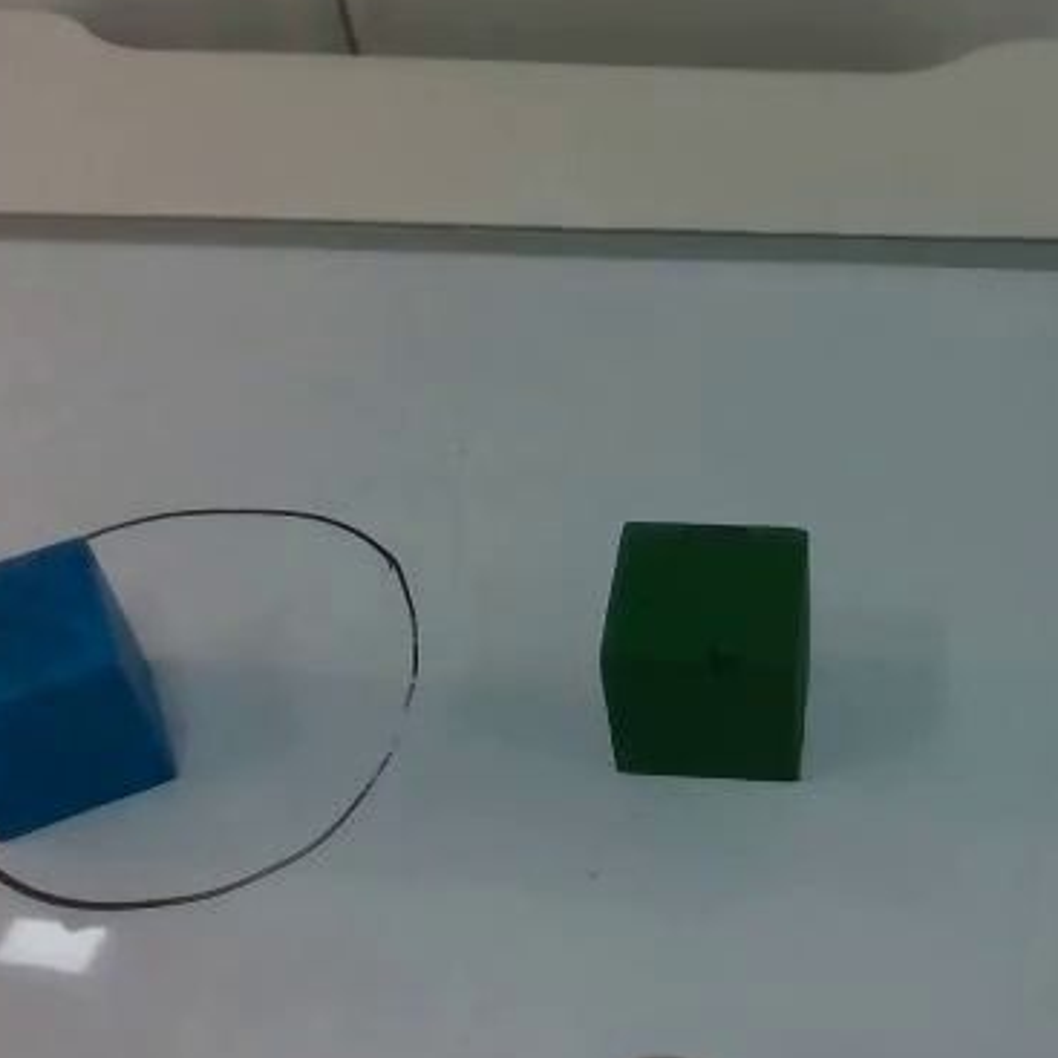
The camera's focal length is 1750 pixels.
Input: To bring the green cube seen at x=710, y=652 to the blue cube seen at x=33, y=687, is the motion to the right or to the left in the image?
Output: left
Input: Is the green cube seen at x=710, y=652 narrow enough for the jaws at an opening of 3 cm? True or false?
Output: false
